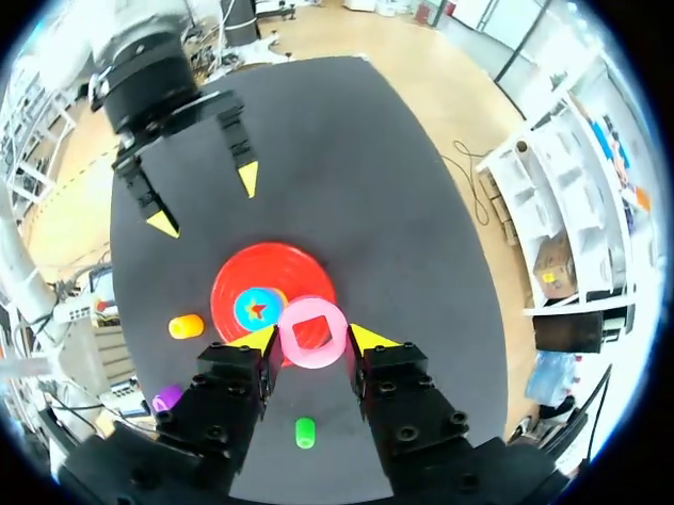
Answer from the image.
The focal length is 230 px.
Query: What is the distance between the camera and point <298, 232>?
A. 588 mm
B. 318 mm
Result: B.
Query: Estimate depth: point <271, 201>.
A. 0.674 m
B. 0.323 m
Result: B.
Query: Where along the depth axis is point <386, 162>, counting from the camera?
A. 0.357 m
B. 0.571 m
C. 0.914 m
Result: A.
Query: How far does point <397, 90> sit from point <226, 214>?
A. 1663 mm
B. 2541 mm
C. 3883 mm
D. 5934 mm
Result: A.
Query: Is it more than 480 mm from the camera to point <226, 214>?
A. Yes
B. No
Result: B.
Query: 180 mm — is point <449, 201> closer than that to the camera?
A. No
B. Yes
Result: A.
